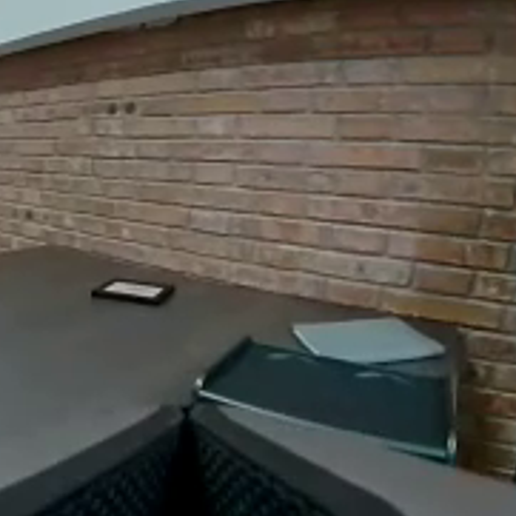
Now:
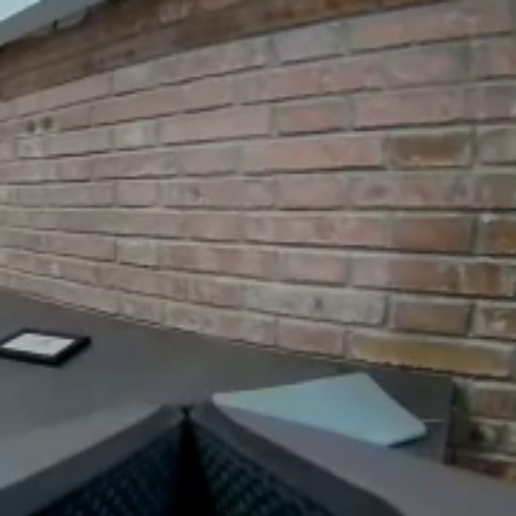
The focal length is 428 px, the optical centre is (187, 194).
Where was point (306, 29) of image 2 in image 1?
[369, 61]
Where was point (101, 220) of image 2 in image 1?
[177, 194]
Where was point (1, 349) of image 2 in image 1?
[104, 292]
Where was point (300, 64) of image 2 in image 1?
[362, 86]
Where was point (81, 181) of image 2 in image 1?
[160, 159]
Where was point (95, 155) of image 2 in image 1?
[176, 139]
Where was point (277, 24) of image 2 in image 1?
[347, 53]
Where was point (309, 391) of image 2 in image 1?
[355, 328]
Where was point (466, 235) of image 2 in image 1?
[473, 223]
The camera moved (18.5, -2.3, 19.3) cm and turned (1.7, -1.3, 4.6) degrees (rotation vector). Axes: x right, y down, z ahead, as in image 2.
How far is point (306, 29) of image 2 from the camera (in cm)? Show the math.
Same point in image 1: (369, 61)
Lens distortion: too large to triangulate
Depth ≈ 62.9 cm
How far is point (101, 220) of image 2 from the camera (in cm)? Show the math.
Same point in image 1: (177, 194)
Lens distortion: small
With the camera's turn undone = (177, 194) rotated by (-1.7, 1.3, -4.6) degrees = (187, 207)
Shift in x = 187 − 101 = 86 px
Pixels from centre = 187 − 187 = 0 px
Depth = (focal length × move right − pixels from centre × move ahead) / shift = (428 × 18.5 − 0 × 19.3) / 86 = (7918 − 0) / 86 = 7918 / 86 = 92.1 cm
